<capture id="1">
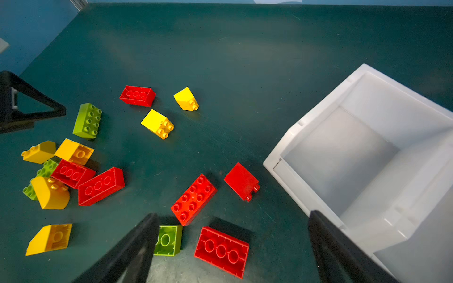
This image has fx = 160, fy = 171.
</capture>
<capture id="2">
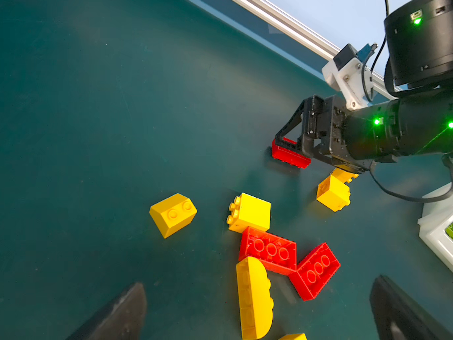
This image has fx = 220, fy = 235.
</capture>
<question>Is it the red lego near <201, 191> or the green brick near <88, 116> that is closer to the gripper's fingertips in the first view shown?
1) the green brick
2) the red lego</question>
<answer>2</answer>
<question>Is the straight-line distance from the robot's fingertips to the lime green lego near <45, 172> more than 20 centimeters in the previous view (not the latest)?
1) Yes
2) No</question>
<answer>1</answer>
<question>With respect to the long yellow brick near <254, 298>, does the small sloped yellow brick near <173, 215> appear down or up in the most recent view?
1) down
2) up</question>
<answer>2</answer>
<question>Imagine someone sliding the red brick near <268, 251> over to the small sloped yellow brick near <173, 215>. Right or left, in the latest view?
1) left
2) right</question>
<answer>1</answer>
